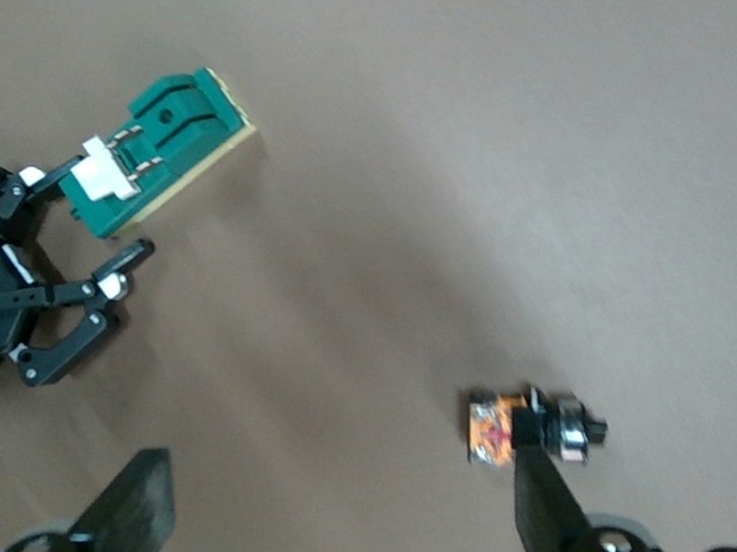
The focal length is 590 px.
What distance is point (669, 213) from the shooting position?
1.089ft

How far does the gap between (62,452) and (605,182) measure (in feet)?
1.326

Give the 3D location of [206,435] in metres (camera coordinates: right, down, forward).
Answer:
(-0.108, 0.107, 0.397)

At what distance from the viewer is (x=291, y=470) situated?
38.8 centimetres

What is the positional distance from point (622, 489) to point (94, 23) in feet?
1.469

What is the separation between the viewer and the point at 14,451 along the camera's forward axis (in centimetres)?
42.6

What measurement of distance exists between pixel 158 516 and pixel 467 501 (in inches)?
10.40

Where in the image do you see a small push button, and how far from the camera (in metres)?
(496, 432), 0.336 metres

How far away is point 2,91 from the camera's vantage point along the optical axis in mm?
402

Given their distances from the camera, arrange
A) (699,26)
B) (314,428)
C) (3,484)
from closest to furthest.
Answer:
(699,26) → (314,428) → (3,484)

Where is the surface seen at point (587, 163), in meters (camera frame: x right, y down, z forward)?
(0.128, -0.066, 0.337)

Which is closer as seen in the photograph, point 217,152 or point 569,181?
point 569,181

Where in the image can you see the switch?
(156, 150)

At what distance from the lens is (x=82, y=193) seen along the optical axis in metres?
0.365

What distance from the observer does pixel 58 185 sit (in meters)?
0.369

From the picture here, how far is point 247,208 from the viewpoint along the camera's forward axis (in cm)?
37.8

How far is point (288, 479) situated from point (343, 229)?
168 millimetres

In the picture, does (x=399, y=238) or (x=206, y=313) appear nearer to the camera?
(x=399, y=238)

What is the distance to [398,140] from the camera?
356 mm
